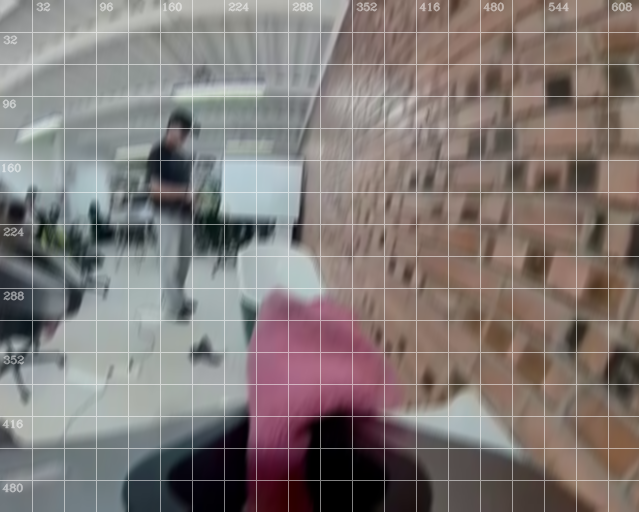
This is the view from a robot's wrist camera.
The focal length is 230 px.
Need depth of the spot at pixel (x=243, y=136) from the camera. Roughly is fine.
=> It's 4.6 meters away.
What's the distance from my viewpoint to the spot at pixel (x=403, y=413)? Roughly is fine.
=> Looks like 0.3 meters.
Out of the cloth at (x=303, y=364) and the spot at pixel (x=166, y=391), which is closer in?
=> That would be the cloth at (x=303, y=364).
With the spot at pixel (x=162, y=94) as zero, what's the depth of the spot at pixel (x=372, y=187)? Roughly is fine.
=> Roughly -1.9 meters.
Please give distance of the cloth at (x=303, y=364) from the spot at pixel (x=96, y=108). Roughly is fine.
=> Estimated: 5.2 meters.
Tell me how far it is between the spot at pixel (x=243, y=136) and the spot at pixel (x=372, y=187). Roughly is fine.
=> Best guess: 4.7 meters.
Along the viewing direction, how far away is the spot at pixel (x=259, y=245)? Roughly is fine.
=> That's 2.2 meters.
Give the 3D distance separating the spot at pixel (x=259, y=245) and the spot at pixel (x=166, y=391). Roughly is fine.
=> Roughly 1.5 meters in a straight line.
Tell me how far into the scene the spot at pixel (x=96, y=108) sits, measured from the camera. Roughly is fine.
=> The camera is 2.6 meters from the spot at pixel (x=96, y=108).
